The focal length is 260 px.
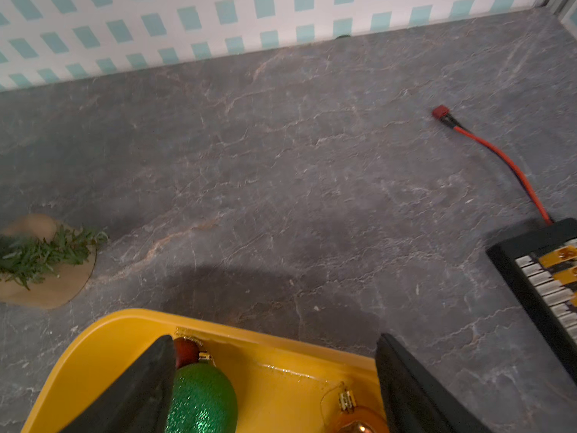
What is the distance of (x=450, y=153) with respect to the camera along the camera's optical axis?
0.914ft

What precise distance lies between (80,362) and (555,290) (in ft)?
1.118

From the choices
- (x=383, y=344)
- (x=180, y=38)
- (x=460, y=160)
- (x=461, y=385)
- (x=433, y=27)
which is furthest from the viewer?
(x=180, y=38)

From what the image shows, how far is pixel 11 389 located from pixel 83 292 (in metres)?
0.088

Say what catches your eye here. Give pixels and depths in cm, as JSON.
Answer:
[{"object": "orange-gold ball", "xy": [354, 429], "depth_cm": 15.7}]

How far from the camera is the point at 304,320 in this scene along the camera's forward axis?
8.76 inches

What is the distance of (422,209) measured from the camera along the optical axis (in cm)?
25.5

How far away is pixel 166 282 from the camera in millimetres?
250

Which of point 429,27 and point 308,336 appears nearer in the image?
point 308,336

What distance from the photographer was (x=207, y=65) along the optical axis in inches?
15.66

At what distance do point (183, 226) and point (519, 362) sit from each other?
12.07 inches

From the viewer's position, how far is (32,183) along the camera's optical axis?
327mm

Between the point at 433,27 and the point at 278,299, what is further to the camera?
the point at 433,27

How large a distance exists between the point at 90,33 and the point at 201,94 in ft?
0.756

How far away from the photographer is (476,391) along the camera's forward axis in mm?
191

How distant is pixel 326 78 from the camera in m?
0.354

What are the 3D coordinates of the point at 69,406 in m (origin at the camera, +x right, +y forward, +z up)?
(-0.146, 0.166, -0.117)

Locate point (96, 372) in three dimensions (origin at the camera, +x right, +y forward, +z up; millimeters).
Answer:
(-138, 180, -104)
